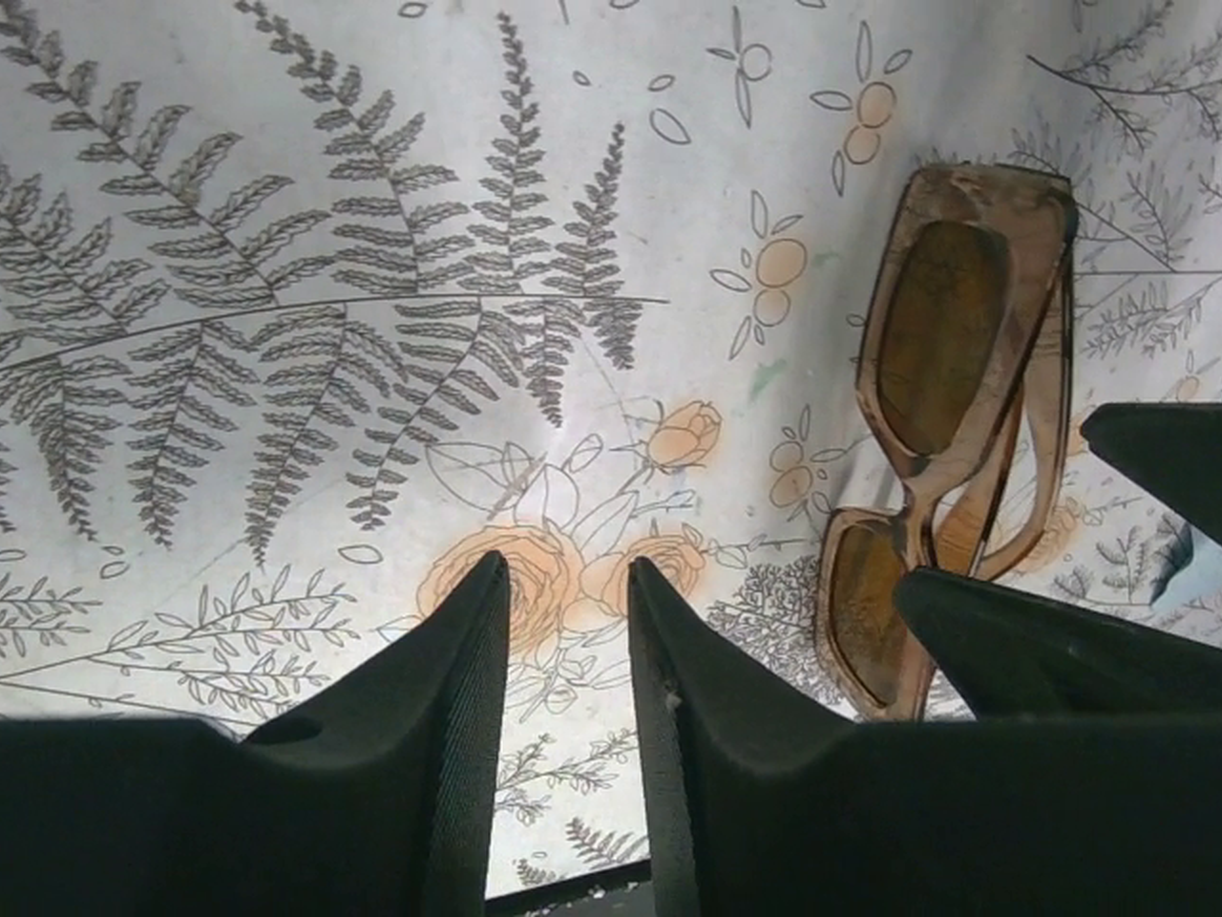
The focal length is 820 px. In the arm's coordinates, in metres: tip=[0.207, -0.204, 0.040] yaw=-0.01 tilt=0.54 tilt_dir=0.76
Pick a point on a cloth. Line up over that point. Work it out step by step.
Cloth: at (294, 297)
Going straight down, the gripper lands at: (506, 477)
Error right in the image: about -0.037 m
Error up in the image: about 0.046 m
Image right, in the arm's axes = (cos(yaw), sin(yaw)) = (cos(-0.01), sin(-0.01)) = (1.000, -0.010)
Image up, in the arm's axes = (-sin(yaw), cos(yaw)) = (0.010, 1.000)
Move = error right * image right + error up * image up = -0.037 * (1.000, -0.010) + 0.046 * (0.010, 1.000) = (-0.037, 0.046) m
New position = tip + move = (0.207, -0.204) + (-0.037, 0.046) = (0.170, -0.158) m
Distance to move = sqrt((-0.037)^2 + 0.046^2) = 0.059 m
Lined up before the move (within 0.02 m)? 0.059 >= 0.02, so no
